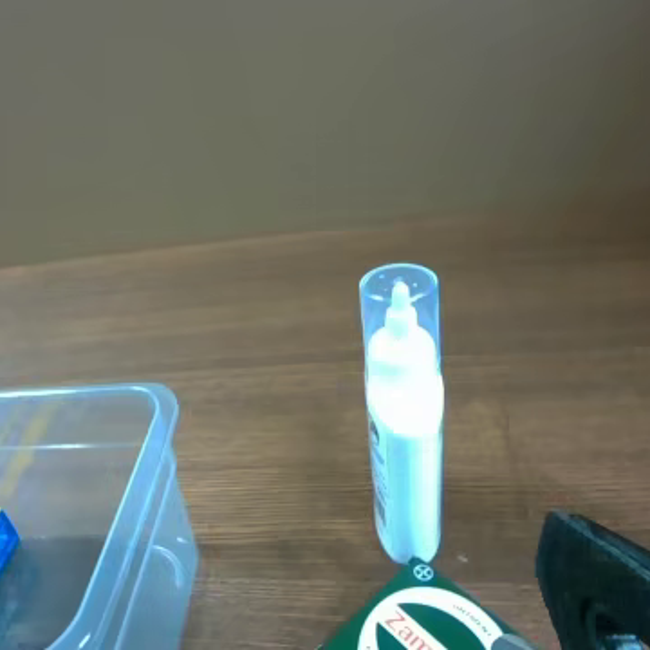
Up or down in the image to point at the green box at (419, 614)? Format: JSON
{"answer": "down"}
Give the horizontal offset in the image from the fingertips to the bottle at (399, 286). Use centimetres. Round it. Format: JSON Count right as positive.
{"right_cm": 4}
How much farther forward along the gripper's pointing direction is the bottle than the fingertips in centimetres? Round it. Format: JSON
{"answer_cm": 13}
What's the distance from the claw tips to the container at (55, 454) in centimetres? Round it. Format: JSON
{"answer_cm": 23}
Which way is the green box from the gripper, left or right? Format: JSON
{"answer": "right"}
